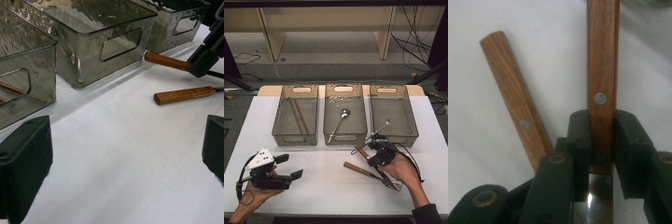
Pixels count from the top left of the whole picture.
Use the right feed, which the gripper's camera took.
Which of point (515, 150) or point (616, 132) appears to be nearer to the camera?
point (616, 132)

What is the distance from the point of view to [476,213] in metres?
0.051

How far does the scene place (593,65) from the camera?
0.265 ft

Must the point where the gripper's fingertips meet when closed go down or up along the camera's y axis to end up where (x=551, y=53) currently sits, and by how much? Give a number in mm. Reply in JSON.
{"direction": "up", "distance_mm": 44}

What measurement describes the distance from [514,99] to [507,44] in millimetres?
35

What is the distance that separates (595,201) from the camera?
86 mm

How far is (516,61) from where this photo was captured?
0.137m

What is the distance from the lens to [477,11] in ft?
0.473

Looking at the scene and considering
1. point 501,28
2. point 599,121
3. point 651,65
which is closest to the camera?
point 599,121

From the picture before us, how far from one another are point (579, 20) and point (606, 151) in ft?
0.286

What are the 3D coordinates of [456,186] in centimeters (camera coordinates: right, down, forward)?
(-6.9, 5.0, 14.4)

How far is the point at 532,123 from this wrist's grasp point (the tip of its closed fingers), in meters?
0.038

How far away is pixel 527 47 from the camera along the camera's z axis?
135mm

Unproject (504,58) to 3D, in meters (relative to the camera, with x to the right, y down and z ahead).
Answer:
(-0.033, -0.032, 0.126)

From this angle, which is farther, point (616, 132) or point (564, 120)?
point (564, 120)

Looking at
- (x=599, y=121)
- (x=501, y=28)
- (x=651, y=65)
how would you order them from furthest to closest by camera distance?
(x=501, y=28)
(x=651, y=65)
(x=599, y=121)

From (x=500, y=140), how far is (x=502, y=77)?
1.62 inches

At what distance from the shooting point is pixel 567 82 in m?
0.128

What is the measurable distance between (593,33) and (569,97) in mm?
53

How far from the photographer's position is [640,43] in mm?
119

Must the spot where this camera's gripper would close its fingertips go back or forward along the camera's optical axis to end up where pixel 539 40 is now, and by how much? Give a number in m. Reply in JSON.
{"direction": "forward", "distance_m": 0.023}

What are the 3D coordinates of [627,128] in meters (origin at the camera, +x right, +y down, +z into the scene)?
(0.026, 0.006, 0.075)

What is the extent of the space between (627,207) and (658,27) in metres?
0.110

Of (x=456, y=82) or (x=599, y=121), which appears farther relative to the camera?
(x=456, y=82)

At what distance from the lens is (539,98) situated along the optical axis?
0.132 meters

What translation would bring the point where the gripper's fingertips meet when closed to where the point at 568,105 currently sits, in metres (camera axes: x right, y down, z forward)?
(-0.016, -0.011, 0.017)

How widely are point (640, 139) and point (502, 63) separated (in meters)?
0.094
